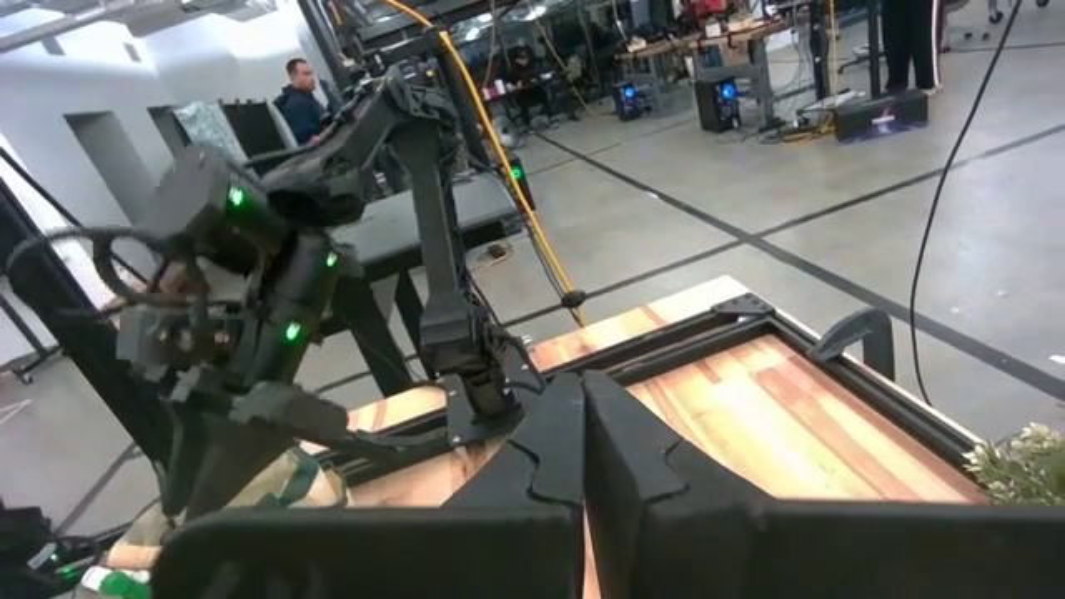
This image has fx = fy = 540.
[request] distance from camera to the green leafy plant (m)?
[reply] Roughly 0.264 meters.
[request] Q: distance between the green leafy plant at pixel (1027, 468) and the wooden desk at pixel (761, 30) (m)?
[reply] Around 4.985 meters.
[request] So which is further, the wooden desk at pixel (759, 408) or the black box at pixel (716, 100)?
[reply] The black box.
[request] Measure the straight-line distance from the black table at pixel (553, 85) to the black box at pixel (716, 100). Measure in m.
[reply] Estimated: 2.270 meters.
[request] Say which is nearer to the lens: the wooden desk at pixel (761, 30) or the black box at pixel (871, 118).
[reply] Should be the black box.
